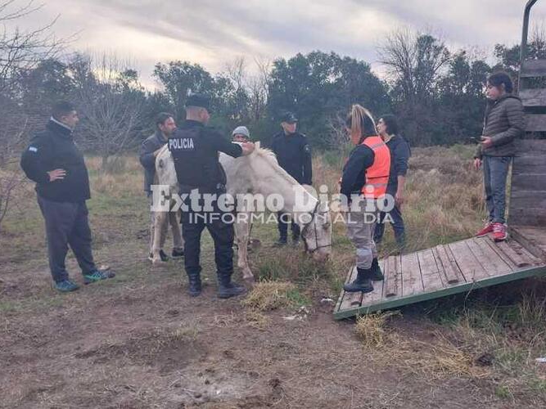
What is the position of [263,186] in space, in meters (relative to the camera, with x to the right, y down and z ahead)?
(-0.12, -0.24, 6.10)

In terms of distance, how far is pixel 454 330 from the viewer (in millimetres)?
4194

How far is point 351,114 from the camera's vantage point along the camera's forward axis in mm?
4570

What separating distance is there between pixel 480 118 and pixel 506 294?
24408 millimetres

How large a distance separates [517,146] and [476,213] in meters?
4.04

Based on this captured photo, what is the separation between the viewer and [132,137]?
24287 millimetres

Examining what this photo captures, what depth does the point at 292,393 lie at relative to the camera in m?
3.24

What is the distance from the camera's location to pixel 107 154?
19506mm

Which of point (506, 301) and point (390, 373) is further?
point (506, 301)

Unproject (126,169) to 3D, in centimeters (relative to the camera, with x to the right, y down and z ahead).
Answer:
(-596, -142, 1846)

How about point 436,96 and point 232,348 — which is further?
point 436,96

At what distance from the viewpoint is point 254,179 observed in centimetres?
613

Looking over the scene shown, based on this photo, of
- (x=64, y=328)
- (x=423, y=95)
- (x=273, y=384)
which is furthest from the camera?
(x=423, y=95)

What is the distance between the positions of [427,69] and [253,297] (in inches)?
1108

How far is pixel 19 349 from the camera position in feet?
13.2

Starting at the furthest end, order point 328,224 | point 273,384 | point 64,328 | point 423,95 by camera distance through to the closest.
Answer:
point 423,95 → point 328,224 → point 64,328 → point 273,384

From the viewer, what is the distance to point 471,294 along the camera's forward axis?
4.88 metres

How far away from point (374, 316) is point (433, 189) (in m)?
7.94

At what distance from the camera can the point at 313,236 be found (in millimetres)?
5882

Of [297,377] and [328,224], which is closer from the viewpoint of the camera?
[297,377]

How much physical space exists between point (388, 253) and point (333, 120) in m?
20.2

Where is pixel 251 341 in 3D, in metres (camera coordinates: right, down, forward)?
(-0.19, 1.23, 4.07)

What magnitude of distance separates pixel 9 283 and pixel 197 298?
2547 mm
